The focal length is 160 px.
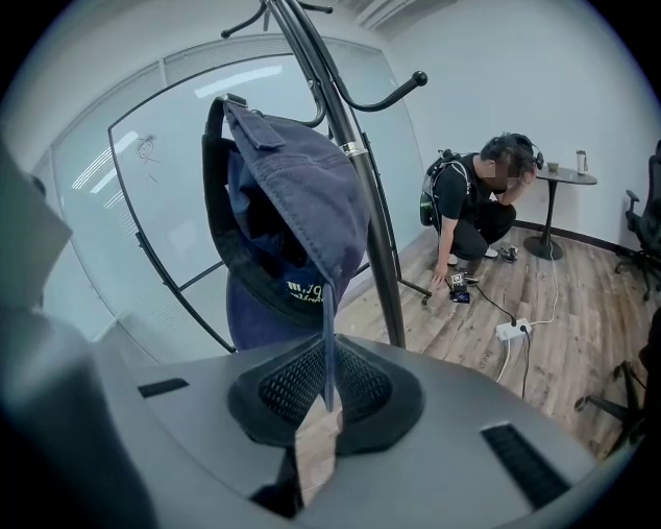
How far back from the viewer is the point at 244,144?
0.257 feet

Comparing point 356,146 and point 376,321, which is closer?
point 356,146

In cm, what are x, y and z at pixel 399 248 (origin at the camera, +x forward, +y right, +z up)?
(162.8, 75.7, 16.9)

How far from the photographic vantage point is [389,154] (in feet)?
4.01

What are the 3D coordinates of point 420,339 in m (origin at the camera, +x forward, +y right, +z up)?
(0.809, 0.532, -0.448)

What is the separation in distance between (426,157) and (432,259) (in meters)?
1.18

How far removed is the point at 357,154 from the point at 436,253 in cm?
151.8

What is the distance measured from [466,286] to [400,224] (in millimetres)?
896

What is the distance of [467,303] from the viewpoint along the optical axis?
0.84m

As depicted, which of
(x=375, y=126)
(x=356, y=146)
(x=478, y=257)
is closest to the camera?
(x=356, y=146)

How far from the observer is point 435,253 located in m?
1.36

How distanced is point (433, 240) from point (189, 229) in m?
2.00

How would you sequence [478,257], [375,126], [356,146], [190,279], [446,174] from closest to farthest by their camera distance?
[356,146] → [190,279] → [446,174] → [478,257] → [375,126]

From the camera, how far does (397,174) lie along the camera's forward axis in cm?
133.4

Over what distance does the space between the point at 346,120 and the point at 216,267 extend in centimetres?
70.7

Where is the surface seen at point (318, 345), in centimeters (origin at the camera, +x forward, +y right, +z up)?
(9.3, -0.8, -5.1)

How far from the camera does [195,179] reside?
46.5cm

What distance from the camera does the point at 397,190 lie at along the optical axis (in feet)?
4.55

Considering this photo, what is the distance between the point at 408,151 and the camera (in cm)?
132.1

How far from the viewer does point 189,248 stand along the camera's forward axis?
53.1cm

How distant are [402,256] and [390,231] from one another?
2.187 feet

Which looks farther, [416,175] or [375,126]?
[416,175]
